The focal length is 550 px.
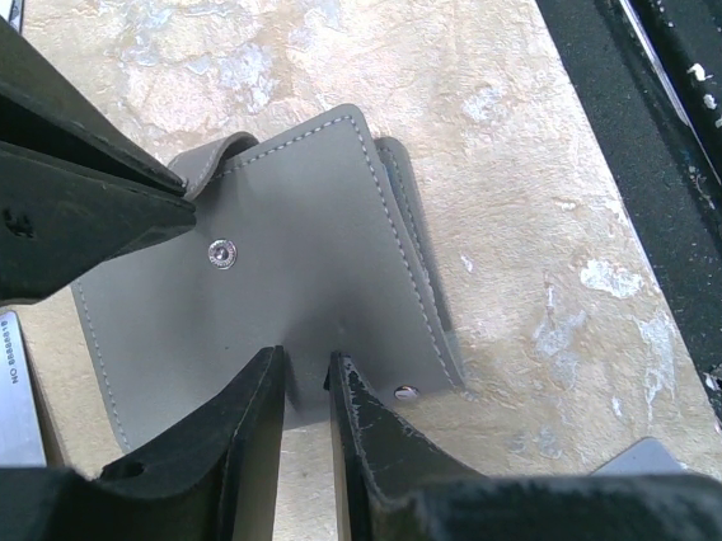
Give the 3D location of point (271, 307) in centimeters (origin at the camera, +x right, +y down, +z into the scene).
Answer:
(-2.6, 1.1, 15.3)

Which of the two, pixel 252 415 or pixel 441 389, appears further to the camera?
pixel 441 389

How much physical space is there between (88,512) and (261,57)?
167 mm

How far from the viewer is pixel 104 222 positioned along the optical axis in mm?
100

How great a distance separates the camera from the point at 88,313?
0.534ft

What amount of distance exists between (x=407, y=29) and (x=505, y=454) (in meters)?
0.124

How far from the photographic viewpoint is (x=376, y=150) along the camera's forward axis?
0.147 meters

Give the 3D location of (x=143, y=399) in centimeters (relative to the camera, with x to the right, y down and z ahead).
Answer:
(-6.5, 3.8, 15.8)

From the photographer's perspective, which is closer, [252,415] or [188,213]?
[252,415]

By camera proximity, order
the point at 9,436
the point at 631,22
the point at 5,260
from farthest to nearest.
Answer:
the point at 9,436 > the point at 631,22 > the point at 5,260

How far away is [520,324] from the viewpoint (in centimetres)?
14.9

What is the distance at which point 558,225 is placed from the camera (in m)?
0.148

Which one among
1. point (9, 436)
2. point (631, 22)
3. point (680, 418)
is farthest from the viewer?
point (9, 436)

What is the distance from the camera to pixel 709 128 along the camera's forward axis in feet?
0.455

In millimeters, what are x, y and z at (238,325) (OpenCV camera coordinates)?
(-35, 16, 155)

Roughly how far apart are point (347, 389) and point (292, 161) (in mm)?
71

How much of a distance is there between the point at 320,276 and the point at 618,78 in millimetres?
104

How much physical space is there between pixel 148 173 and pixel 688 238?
0.474 ft

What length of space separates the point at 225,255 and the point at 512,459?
97 millimetres

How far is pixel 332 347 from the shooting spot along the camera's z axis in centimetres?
15.0

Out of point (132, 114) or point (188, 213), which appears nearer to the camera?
point (188, 213)

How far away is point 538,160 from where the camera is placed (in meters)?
0.150

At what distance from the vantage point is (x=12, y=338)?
0.643 feet
